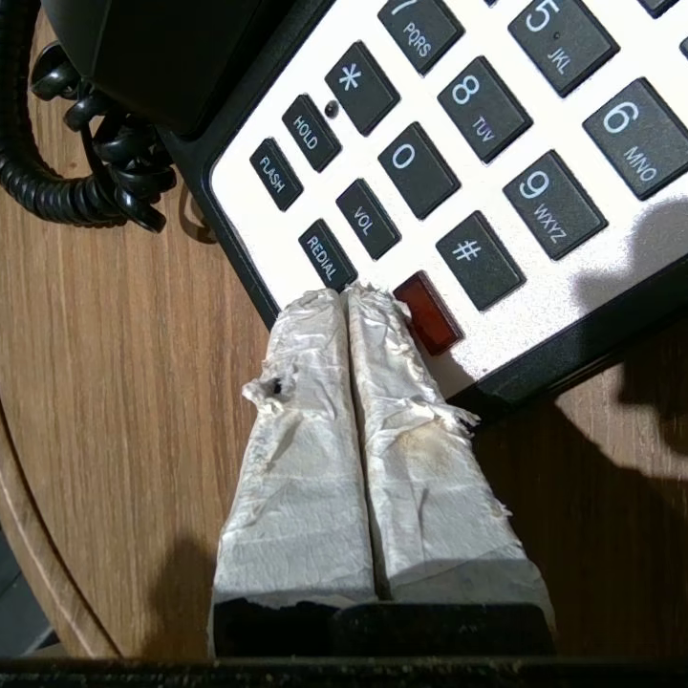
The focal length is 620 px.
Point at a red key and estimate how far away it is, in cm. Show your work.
Location: (428, 311)
Edge pixels: (406, 281), (448, 348)
Size in pixels = √((448 − 406)² + (348 − 281)²) = 79 px
Real size ≈ 1.5 cm
Distance = focal length × real size ÷ size in pixels = 620 × 1.5 ÷ 79 = 11.8 cm
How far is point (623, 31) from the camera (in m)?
0.087
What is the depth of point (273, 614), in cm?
6.7
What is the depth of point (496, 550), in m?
0.072
